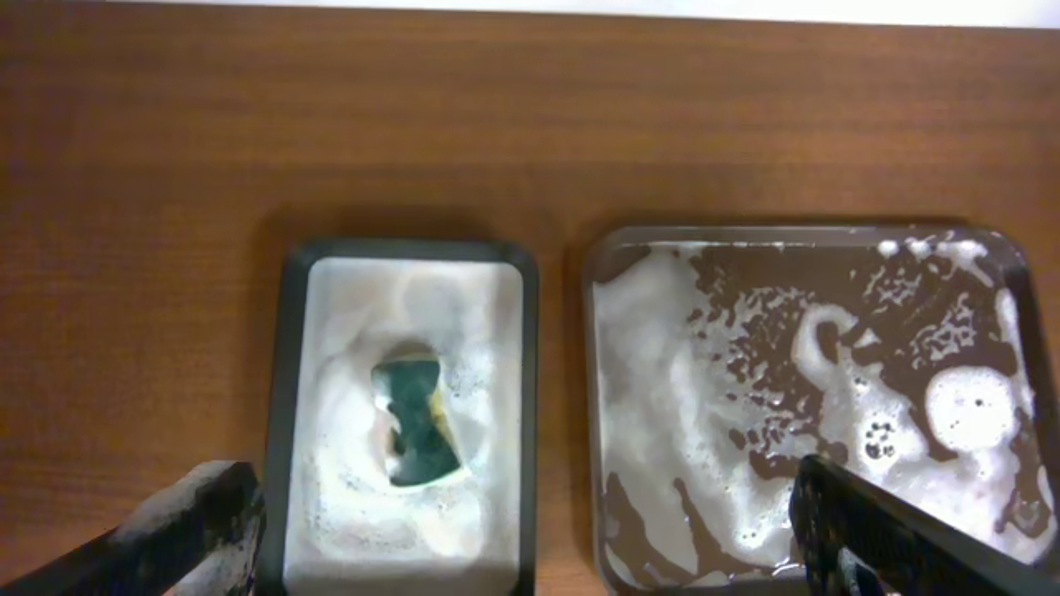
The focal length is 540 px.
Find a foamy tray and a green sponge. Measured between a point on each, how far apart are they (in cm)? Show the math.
Foamy tray: pixel (328, 290), depth ≈ 42.5 cm
Green sponge: pixel (409, 373), depth ≈ 38.9 cm
Gap across the image ≈ 9.4 cm
Depth gap = 42.5 - 38.9 = 3.6 cm
Total distance = √(gap across the image² + depth gap²) = √(9.4² + 3.6²) = 10.1 cm
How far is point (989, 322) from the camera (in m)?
0.48
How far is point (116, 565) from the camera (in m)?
0.06
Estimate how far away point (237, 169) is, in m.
0.44
